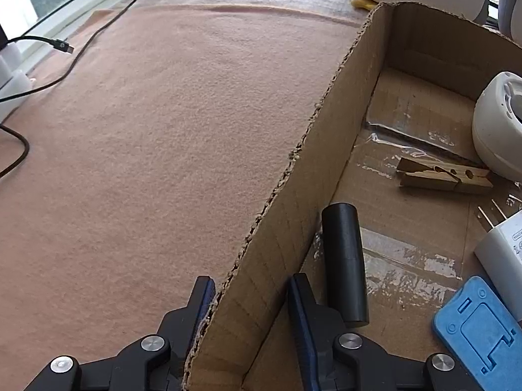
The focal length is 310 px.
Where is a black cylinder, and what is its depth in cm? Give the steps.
Location: (343, 263)
Edges: (324, 266), (364, 263)
Apparent span = sqrt((364 - 324)^2 + (266 - 263)^2) = 40 px
True span: about 1.6 cm
Depth = focal length * true span / apparent span = 310 * 1.6 / 40 = 12.4 cm
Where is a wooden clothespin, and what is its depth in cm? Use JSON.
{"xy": [443, 178], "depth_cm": 14.2}
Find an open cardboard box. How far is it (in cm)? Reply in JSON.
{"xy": [310, 153], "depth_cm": 10.6}
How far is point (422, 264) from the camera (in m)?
0.130
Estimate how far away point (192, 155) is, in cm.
17.9
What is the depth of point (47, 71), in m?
0.267
